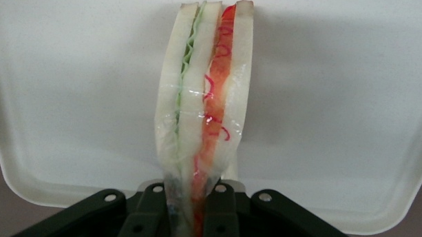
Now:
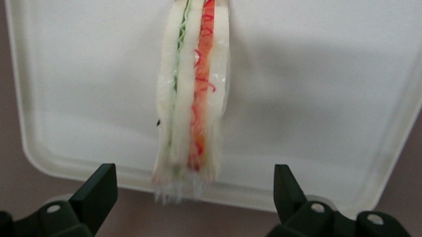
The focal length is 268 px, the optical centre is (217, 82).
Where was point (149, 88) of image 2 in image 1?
[142, 104]
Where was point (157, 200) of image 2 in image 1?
hidden
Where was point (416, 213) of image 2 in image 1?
out of view
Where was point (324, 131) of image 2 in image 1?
[346, 139]
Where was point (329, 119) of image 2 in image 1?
[351, 126]
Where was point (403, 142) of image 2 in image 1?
out of view
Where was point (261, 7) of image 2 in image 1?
[270, 2]
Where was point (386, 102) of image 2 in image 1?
[417, 104]
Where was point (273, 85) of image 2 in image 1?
[287, 93]
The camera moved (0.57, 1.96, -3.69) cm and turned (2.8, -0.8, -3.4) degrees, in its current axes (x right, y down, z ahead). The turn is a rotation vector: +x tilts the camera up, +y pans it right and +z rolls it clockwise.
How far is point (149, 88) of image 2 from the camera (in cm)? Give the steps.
Same point in image 1: (142, 104)
Lens distortion: small
Without the rotation = (142, 104) rotated by (-2.8, 0.8, 3.4) degrees = (144, 113)
Parallax in y = 113 - 88 = 25 px
Pixels from centre = 113 - 82 = 31 px
Depth = (focal length × move down - pixels from centre × move ahead) / parallax = (268 × 1.96 - 31 × (-3.69)) / 25 = (525.28 - (-114.39)) / 25 = 639.67 / 25 = 25.6 cm
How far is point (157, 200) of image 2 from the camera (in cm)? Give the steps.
Same point in image 1: hidden, so can't triangulate
Estimated depth ≈ 30.7 cm
